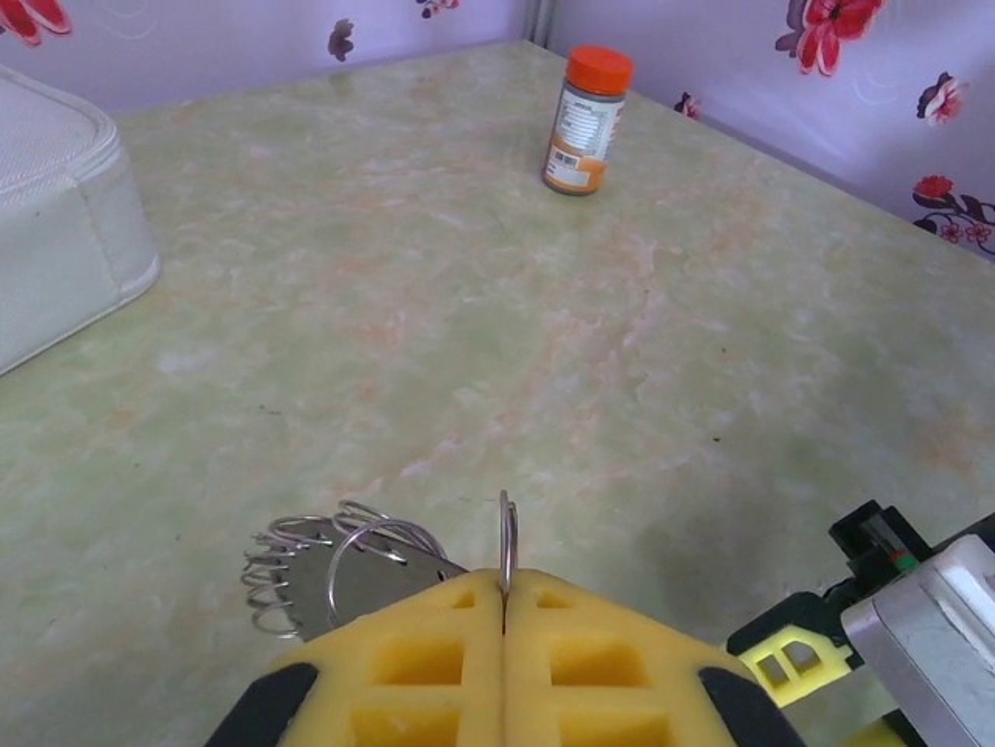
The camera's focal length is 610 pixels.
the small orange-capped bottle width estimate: 50 mm.
